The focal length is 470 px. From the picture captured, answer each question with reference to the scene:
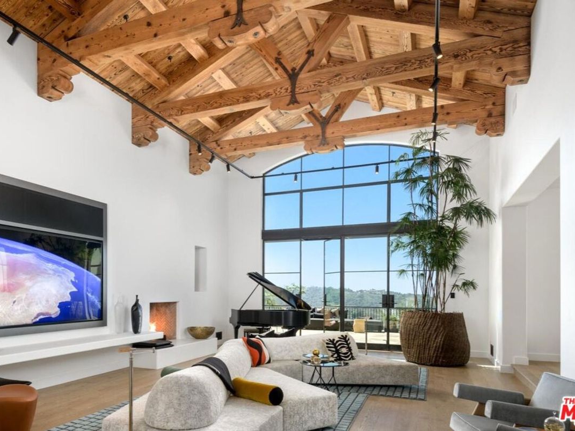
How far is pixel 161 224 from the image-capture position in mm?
8748

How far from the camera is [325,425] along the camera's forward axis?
441cm

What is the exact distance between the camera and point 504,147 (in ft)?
24.4

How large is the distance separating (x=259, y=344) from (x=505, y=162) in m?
4.68

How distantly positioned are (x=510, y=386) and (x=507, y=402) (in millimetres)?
3137

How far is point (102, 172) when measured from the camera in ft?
23.8

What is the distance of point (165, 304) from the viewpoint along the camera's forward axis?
9201 mm

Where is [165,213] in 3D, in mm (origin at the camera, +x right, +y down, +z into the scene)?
(-2317, -31, 8897)

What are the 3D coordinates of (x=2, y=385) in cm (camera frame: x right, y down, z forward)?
(-295, 176, 485)

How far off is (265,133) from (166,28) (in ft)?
15.1

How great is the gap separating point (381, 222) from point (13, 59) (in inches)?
289

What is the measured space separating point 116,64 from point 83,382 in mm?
4721

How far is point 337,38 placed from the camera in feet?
25.1

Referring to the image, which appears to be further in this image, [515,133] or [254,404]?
[515,133]

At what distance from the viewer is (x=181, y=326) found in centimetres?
924

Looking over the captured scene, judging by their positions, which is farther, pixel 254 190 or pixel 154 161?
pixel 254 190

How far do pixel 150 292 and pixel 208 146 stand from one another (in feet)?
10.7

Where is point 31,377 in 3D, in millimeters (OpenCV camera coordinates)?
(-3201, 2019, 5842)

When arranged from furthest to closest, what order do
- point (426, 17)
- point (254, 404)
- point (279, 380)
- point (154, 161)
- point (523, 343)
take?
point (154, 161) > point (523, 343) > point (426, 17) > point (279, 380) > point (254, 404)

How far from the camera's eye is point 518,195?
6423 mm

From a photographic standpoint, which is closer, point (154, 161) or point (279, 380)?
point (279, 380)

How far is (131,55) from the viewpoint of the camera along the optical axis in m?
6.00

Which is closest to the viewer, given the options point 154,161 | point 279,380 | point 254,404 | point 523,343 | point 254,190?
point 254,404
